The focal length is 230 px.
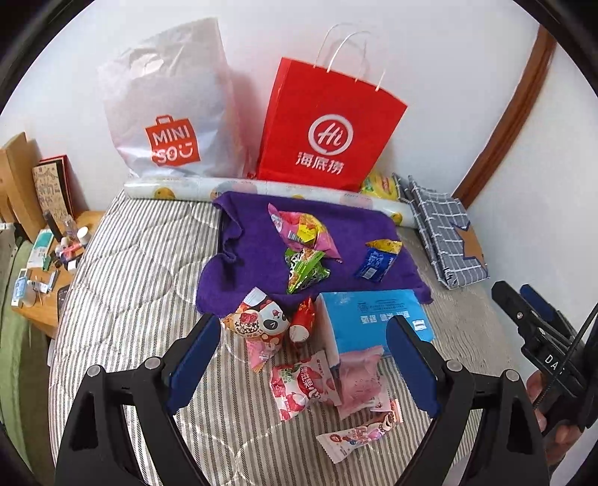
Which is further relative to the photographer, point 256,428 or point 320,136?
point 320,136

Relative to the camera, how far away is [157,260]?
0.951 feet

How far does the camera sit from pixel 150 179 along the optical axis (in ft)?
1.083

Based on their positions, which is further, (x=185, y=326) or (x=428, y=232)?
(x=428, y=232)

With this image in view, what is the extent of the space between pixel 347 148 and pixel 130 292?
445 millimetres

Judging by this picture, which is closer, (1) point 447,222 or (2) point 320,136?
(2) point 320,136

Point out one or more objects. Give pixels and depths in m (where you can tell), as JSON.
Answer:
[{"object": "striped bed", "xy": [131, 284], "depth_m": 0.248}, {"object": "cluttered wooden nightstand", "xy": [49, 269]}, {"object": "pink packet", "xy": [303, 232], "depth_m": 0.313}, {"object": "blue-yellow packet", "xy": [378, 260], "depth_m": 0.352}, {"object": "green packet", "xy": [305, 271], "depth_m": 0.291}, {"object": "panda packet", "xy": [258, 322], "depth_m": 0.211}]

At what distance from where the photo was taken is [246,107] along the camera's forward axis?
0.406m

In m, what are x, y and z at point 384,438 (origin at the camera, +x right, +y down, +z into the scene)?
(0.103, 0.233, 0.208)

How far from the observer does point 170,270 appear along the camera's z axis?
0.941 feet

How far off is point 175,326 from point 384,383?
0.898ft

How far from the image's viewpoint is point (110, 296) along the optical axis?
22.5 cm

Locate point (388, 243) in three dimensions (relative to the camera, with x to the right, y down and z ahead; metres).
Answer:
(0.143, -0.018, 0.367)

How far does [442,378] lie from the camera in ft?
0.203

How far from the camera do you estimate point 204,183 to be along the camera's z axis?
0.363 meters

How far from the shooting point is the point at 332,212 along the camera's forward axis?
450 mm

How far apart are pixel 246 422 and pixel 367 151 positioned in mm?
489

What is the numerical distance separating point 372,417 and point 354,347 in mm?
110
